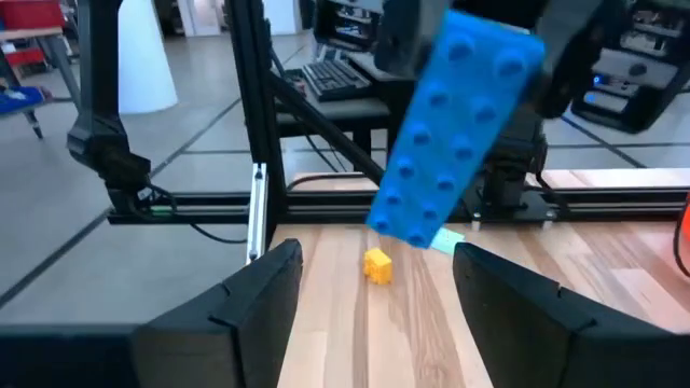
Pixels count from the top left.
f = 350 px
For the yellow block at (377, 262), is its width over 0.7 in? (Y/N)
Y
Along the viewing direction, how far away is the yellow block at (377, 262)? Answer in inches.
roughly 17.0 in
teleop here, will the blue block at (485, 60) fit between the pads at 2.2 in open? (Y/N)
Y
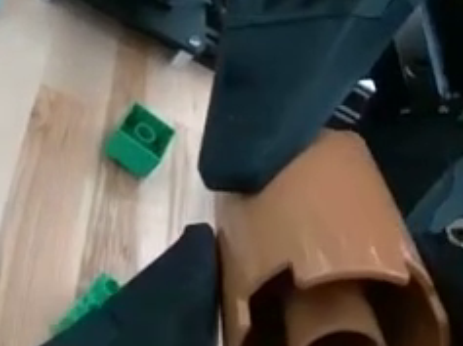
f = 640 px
For the green building block at (137, 143), is its width over 2 in? (Y/N)
N
Along the viewing direction, how far away is the green building block at (137, 143)? Answer in inches.
roughly 14.4 in
